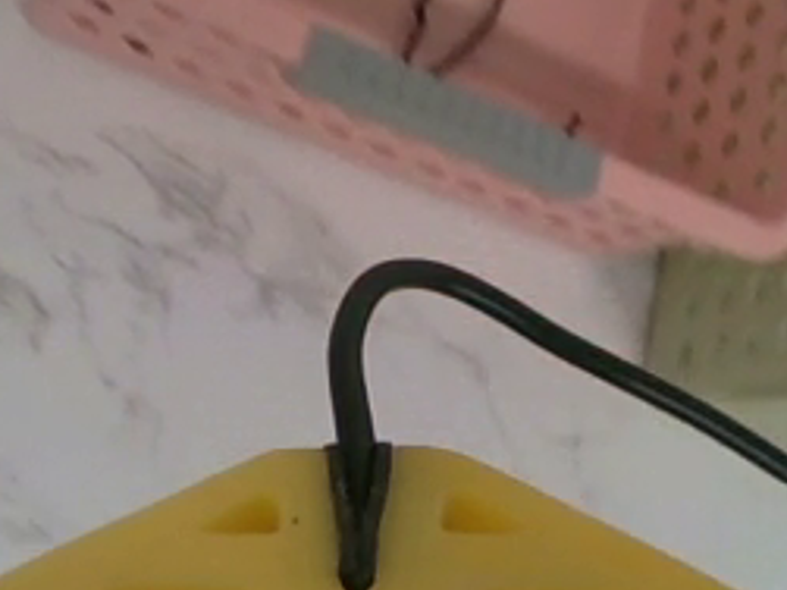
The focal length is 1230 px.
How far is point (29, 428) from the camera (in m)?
0.31
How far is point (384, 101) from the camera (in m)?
0.28
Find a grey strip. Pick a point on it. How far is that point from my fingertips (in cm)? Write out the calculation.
Where the fingertips would meet: at (362, 527), depth ≈ 9.5 cm
Grey strip: at (343, 70), depth ≈ 27.5 cm
Ahead = object depth - fingertip depth = 27.5 - 9.5 = 18.0 cm
Right of the fingertips ≈ -0.2 cm
Down from the fingertips ≈ -4.6 cm
Straight-line distance = sqrt(ahead^2 + right^2 + down^2) = sqrt(18.0^2 + (-0.2)^2 + (-4.6)^2) = 18.6 cm
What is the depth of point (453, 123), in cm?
28.4
